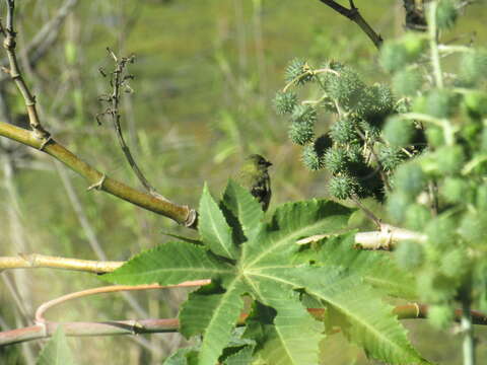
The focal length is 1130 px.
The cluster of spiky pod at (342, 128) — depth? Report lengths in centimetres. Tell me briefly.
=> Roughly 79.4 centimetres from the viewpoint.
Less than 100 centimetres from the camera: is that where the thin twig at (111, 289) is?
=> yep
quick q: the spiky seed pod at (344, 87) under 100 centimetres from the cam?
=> yep
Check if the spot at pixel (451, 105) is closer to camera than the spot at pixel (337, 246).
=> yep
